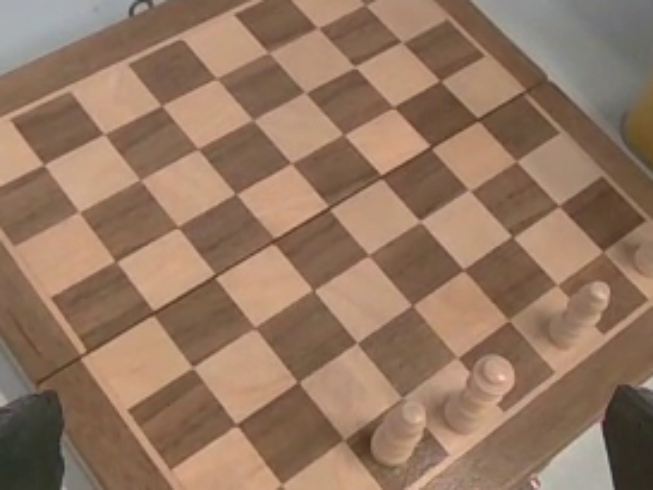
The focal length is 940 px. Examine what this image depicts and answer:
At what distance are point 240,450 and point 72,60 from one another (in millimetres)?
206

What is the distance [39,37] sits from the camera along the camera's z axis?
479mm

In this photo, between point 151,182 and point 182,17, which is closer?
point 151,182

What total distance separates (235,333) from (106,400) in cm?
5.8

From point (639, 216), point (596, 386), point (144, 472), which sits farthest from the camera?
point (639, 216)

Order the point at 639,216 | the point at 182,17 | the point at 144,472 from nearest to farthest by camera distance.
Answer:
the point at 144,472, the point at 639,216, the point at 182,17

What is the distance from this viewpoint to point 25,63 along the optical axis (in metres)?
0.470

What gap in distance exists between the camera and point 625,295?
415mm

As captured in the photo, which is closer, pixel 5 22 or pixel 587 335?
pixel 587 335

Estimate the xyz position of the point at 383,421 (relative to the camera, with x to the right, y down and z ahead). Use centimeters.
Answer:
(2.2, 6.9, 35.8)

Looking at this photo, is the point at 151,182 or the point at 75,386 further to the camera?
the point at 151,182

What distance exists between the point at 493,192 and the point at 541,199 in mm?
23

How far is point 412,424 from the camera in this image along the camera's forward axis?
330 mm

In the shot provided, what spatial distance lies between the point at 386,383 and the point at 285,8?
20.6cm

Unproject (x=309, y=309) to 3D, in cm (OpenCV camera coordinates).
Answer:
(-0.7, 2.7, 39.2)

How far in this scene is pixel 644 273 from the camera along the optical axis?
0.421 meters

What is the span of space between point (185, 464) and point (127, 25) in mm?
223

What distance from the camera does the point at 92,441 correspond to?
35.3 centimetres

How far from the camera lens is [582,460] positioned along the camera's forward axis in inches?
15.71

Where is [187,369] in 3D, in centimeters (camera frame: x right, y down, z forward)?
(-5.5, 5.0, 37.2)

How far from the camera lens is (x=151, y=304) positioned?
38.5cm

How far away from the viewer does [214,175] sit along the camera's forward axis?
0.421 metres

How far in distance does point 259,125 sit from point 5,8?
0.510 feet
